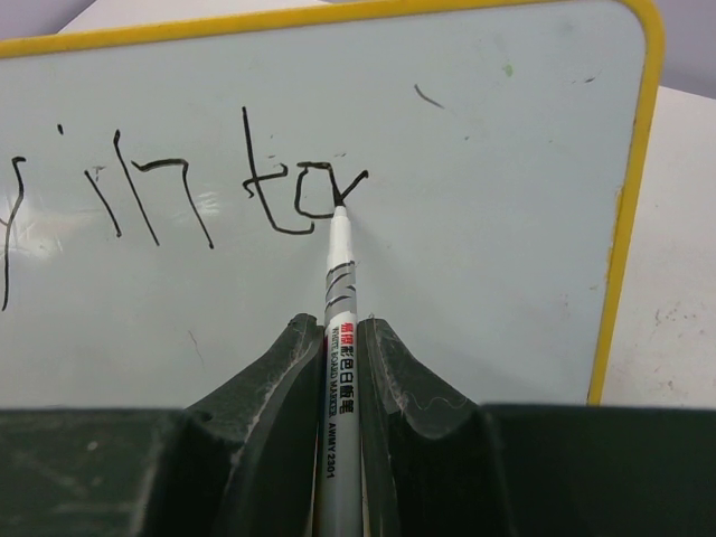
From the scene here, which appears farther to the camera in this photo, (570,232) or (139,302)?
(139,302)

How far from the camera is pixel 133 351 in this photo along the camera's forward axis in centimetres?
23.2

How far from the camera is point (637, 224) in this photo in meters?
0.397

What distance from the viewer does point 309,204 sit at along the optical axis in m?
0.190

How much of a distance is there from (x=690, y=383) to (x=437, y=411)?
0.338 m

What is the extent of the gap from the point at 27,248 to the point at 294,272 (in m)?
0.121

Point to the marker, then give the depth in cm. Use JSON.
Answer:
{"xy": [340, 293], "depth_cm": 15.0}

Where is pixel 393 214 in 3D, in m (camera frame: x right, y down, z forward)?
(0.014, -0.021, 0.188)

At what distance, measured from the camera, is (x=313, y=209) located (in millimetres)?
190

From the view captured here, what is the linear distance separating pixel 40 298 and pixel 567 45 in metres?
0.242

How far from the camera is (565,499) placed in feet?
0.094

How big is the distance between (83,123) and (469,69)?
145 mm

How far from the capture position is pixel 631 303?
363 mm

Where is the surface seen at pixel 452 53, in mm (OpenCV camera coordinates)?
(31, -72, 161)

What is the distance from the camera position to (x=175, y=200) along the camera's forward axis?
19.5 centimetres

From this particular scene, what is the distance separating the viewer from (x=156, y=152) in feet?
0.613

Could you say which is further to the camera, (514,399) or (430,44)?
(514,399)

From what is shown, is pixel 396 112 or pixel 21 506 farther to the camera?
pixel 396 112
